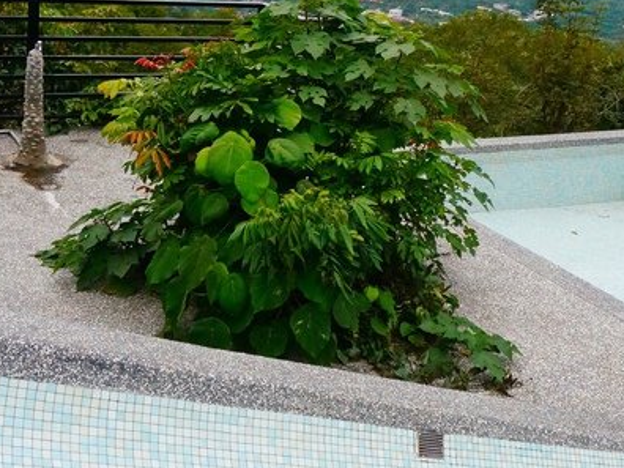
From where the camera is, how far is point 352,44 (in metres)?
3.65

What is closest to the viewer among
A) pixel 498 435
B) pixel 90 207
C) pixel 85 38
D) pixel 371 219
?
pixel 498 435

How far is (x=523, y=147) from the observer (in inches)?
233

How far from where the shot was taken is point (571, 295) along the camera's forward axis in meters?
3.93

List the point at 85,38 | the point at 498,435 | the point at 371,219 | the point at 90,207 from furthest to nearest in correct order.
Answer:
the point at 85,38, the point at 90,207, the point at 371,219, the point at 498,435

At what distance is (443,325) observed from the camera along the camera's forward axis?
326 centimetres

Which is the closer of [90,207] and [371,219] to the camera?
[371,219]

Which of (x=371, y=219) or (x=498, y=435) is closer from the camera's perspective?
(x=498, y=435)

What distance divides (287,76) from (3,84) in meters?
2.98

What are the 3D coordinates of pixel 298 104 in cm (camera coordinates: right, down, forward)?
(-4, -43, 343)

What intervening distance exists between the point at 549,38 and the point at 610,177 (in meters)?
2.04

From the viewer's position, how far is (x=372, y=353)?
3203mm

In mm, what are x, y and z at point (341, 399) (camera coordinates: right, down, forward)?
(70, 377, 2464)

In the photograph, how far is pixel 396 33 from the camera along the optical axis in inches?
144

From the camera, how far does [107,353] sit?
87.2 inches

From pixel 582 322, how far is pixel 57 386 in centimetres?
212

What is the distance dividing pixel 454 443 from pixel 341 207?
769 mm

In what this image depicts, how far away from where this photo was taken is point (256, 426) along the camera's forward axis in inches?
92.5

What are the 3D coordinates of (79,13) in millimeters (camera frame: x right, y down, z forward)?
(-1665, -1588, 7477)

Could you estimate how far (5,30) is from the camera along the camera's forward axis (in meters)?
6.08

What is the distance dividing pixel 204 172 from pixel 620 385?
1422mm

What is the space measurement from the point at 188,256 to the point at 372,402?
859mm

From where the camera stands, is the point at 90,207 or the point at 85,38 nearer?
the point at 90,207
